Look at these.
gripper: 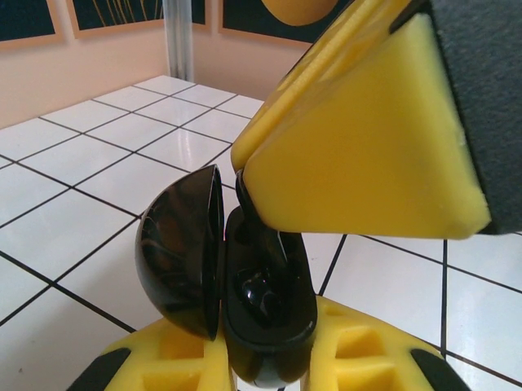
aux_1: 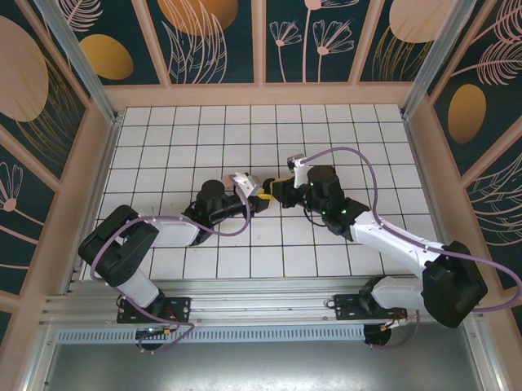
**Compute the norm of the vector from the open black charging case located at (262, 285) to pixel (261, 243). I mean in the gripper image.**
9mm

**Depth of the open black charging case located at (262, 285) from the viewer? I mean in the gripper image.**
69mm

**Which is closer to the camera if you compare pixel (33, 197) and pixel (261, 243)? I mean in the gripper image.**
Pixel (261, 243)

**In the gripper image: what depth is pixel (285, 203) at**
61mm

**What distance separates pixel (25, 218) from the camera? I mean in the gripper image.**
323mm

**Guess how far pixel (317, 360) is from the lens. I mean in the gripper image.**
59mm

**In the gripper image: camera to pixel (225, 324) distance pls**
63mm

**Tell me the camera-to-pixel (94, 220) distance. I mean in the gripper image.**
329mm

